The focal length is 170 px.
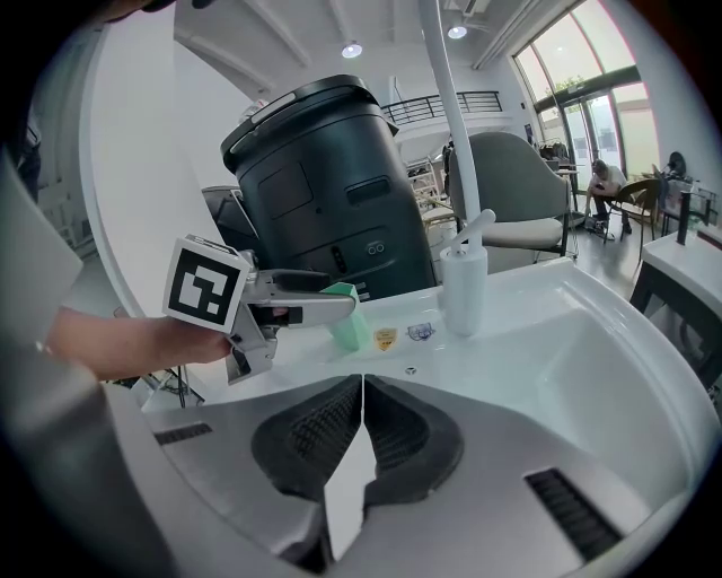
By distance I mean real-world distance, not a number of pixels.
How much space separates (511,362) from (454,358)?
0.073 meters

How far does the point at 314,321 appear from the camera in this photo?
178 millimetres

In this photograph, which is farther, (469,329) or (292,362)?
(292,362)

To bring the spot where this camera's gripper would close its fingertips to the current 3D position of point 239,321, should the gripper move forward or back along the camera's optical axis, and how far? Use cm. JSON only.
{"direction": "forward", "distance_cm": 2.5}

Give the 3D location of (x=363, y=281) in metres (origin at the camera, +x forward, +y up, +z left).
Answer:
(0.541, 0.027, -0.002)

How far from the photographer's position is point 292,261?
527 millimetres

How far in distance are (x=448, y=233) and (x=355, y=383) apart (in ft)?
8.305

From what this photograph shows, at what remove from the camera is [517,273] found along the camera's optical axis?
0.776 feet

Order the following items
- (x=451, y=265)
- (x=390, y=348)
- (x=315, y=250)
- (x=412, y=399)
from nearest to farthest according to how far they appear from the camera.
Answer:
(x=412, y=399) < (x=451, y=265) < (x=390, y=348) < (x=315, y=250)

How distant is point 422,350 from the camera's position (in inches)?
8.78

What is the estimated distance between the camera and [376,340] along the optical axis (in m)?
0.266

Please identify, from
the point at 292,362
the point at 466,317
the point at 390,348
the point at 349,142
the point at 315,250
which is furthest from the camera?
the point at 315,250

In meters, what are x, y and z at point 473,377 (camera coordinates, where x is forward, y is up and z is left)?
(0.167, -0.103, -0.130)

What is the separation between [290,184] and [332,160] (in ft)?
0.440

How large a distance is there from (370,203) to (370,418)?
470 mm

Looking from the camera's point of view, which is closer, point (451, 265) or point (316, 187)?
point (451, 265)

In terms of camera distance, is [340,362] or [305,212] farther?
[305,212]

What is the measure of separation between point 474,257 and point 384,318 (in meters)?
0.176

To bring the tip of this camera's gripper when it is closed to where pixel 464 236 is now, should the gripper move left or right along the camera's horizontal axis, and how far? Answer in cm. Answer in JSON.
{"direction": "right", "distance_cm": 10.3}

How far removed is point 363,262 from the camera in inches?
20.19

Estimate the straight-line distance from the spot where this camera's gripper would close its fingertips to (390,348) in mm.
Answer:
151

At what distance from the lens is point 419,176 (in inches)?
179.44

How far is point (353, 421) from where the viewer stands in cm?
9.1

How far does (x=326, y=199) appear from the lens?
16.94 inches

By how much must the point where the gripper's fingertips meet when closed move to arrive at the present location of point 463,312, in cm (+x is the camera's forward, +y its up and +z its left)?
(8.9, 2.5, -13.2)

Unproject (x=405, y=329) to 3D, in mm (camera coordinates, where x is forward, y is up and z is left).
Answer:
(263, -62, -67)

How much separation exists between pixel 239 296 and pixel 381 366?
7.64 inches
